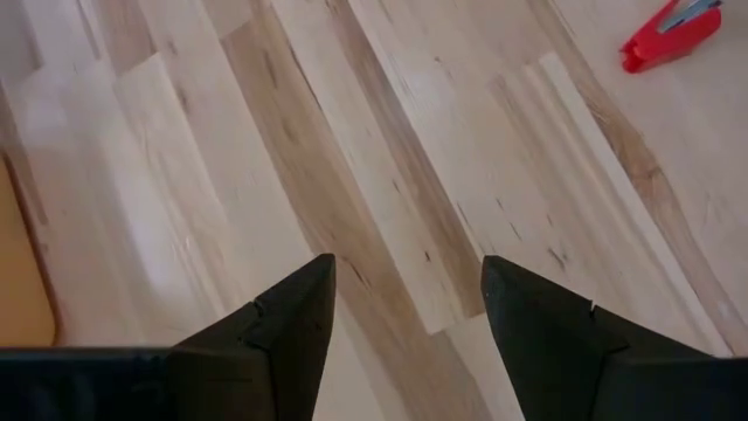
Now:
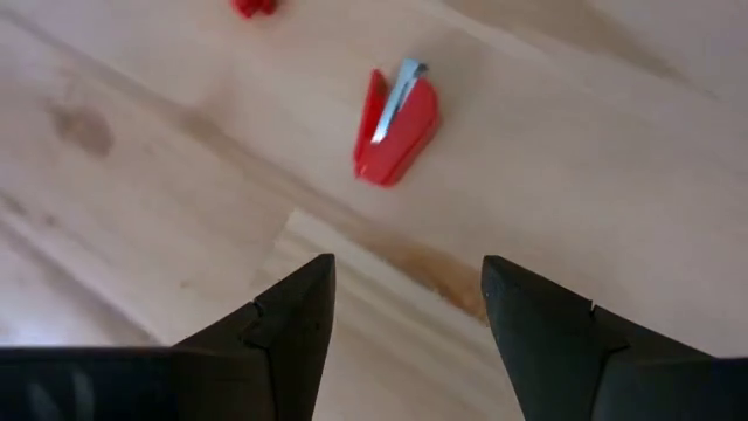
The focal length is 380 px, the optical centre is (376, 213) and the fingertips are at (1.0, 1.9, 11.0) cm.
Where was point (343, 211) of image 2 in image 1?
[587, 73]
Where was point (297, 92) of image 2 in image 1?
out of view
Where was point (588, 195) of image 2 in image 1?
out of view
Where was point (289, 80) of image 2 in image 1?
out of view
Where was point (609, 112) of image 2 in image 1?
out of view
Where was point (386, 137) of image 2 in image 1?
[665, 33]
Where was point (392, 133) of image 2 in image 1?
[669, 33]
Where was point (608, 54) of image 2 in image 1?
out of view
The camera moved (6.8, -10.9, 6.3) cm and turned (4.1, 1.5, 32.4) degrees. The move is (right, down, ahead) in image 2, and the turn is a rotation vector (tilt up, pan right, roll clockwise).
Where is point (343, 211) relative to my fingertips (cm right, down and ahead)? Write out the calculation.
Same point in image 1: (587, 73)
Lens distortion: small
Corrected for the turn = (587, 73) rotated by (-4.1, -1.5, -32.4) degrees = (473, 19)
Disparity in y = 19 − 211 = -192 px
Pixels from centre = 19 − 213 = -194 px
Depth = (focal length × move down − pixels from centre × move ahead) ÷ disparity = (380 × (-10.9) − (-194) × 6.3) ÷ (-192) = (-4142 − (-1222.2)) ÷ (-192) = -2919.8 ÷ (-192) = 15.2 cm
Right of the camera = (x − centre x) × depth ÷ focal length = (343 − 376) × 15.2 ÷ 380 = -1.3 cm
Down from the camera = (y − centre y) × depth ÷ focal length = (211 − 213) × 15.2 ÷ 380 = -0.1 cm
From the fingertips = (right, down, depth) − fingertips = (-1.3, -0.1, 15.2) − (1.0, 1.9, 11.0) = (-2.3, -2.0, 4.2) cm
Is that point where the fingertips would close? no
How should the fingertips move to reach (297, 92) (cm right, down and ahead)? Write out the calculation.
Same point in image 1: out of view, so can't triangulate
Depth ≈ 15.2 cm
Right of the camera = (x − centre x) × depth ÷ focal length = (297 − 376) × 15.2 ÷ 380 = -3.2 cm
Down from the camera = (y − centre y) × depth ÷ focal length = (92 − 213) × 15.2 ÷ 380 = -4.8 cm
From the fingertips = (right, down, depth) − fingertips = (-3.2, -4.8, 15.2) − (1.0, 1.9, 11.0) = (-4.2, -6.7, 4.2) cm
Is that point where the fingertips would close? no
